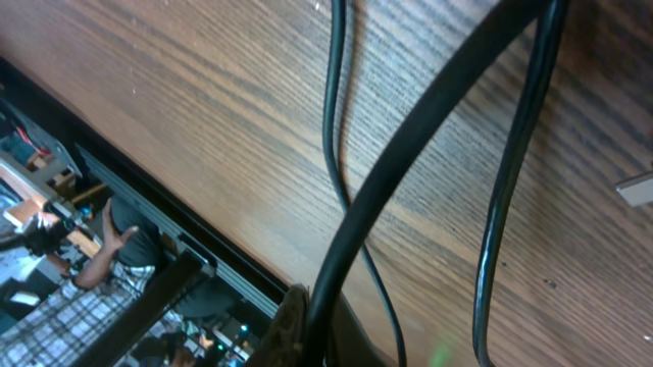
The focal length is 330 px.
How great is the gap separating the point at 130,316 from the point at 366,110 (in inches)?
11.42

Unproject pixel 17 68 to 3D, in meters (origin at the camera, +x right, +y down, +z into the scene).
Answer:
(-0.285, -0.105, 0.306)

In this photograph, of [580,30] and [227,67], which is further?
[227,67]

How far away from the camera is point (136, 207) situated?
0.336 meters

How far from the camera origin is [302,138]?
5.80 inches

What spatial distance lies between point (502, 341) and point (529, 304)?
0.044m

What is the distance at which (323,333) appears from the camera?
6.7 centimetres

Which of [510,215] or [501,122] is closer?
[501,122]

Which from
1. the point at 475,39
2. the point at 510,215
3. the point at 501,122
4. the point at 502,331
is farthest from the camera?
the point at 502,331

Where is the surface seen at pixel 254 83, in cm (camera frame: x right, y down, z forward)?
(-2.9, -4.2, 14.0)

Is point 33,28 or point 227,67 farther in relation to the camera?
point 33,28

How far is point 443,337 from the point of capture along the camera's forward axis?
0.206 meters

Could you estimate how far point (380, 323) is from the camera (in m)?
0.247

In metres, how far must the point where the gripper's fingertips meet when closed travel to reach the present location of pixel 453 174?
0.062

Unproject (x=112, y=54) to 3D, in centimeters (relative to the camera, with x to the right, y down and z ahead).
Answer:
(-12.2, -7.4, 19.0)

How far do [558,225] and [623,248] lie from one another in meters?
0.017

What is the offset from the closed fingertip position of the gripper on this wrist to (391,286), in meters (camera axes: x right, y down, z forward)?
(0.041, 0.028, 0.102)

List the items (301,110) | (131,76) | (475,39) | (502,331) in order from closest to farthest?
1. (475,39)
2. (301,110)
3. (502,331)
4. (131,76)

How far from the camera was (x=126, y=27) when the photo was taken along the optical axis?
163mm

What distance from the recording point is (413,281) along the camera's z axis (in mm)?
179

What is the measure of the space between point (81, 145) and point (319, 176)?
0.276m

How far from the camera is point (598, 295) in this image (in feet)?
0.381

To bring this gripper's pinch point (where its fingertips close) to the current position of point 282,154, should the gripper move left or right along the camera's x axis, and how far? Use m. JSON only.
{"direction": "left", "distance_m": 0.020}

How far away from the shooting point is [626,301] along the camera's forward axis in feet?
0.365

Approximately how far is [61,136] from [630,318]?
1.340 ft

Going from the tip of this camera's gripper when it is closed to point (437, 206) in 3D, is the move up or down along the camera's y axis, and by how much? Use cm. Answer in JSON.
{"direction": "up", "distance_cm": 2.5}

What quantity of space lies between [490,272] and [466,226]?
0.069 ft
